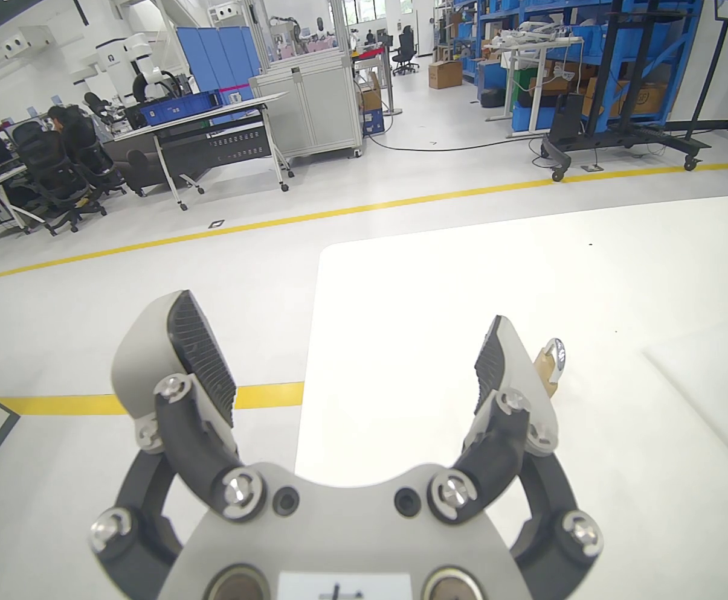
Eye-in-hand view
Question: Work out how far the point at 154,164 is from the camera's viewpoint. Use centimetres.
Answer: The depth is 299 centimetres.

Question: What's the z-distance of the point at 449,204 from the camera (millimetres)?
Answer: Approximately 2016 millimetres.

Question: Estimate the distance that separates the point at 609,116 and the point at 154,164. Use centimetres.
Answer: 436 centimetres

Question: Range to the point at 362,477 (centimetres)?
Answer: Estimated at 25 centimetres.

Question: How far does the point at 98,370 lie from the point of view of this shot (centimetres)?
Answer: I'd say 135 centimetres.

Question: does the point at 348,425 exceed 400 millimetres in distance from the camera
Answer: no

